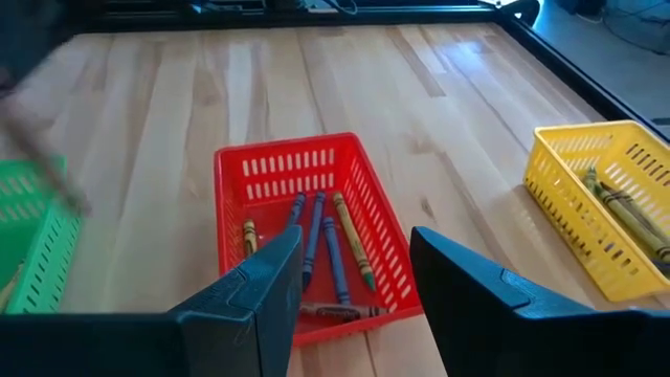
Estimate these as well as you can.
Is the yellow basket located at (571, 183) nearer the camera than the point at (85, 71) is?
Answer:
yes
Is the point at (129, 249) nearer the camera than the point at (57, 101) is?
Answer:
yes
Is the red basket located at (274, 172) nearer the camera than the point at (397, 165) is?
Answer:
yes
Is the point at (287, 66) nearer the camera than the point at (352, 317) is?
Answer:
no
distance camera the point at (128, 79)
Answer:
That's 0.409 m.
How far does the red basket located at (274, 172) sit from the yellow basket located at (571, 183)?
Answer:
Around 0.234 m, point to point.
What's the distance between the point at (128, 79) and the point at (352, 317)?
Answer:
0.386 m
